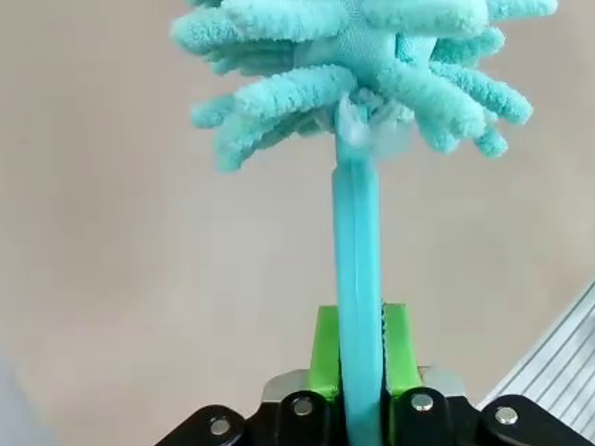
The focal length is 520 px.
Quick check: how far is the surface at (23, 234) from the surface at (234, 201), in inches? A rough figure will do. Approx. 6 inches.
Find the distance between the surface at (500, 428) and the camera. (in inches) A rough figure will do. Approx. 4 inches.
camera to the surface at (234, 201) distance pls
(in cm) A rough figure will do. Approx. 39 centimetres.
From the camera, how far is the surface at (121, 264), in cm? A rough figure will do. Approx. 35 centimetres.
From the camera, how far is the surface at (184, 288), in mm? Approx. 361 millimetres.
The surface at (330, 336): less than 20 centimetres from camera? Yes.
